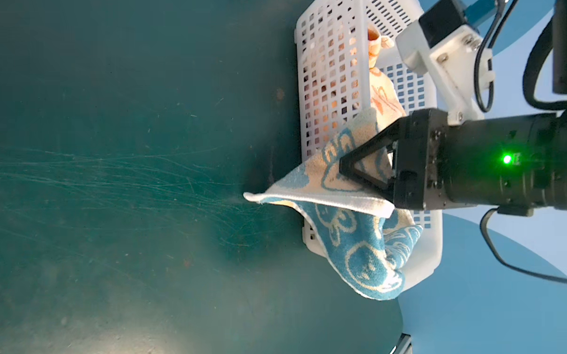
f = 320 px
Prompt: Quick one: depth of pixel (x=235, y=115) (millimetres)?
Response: Around 307 mm.

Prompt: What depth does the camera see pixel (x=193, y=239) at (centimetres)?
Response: Close to 26.1 cm.

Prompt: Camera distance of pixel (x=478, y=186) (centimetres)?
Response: Close to 21.7 cm.

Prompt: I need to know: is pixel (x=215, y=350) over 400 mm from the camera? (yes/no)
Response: No

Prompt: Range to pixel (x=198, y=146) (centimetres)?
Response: 27.0 cm or so.

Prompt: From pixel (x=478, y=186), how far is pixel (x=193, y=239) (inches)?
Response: Around 8.3 in, point to point.

